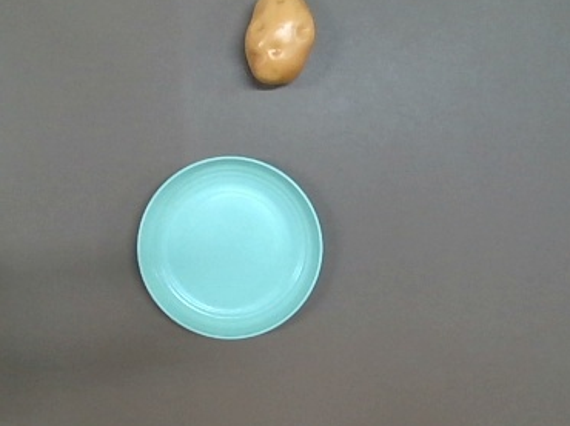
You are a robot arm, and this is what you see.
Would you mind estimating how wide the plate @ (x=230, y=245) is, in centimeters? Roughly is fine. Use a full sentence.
The plate @ (x=230, y=245) has a width of 20 cm.
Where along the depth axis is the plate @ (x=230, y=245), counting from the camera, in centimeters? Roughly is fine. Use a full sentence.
The range from the camera to the plate @ (x=230, y=245) is 65 cm.
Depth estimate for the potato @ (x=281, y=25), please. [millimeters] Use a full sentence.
The estimated depth of the potato @ (x=281, y=25) from the camera is 566 mm.
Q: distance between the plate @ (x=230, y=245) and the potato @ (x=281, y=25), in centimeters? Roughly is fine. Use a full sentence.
A straight line from the plate @ (x=230, y=245) to the potato @ (x=281, y=25) would be 23 cm long.
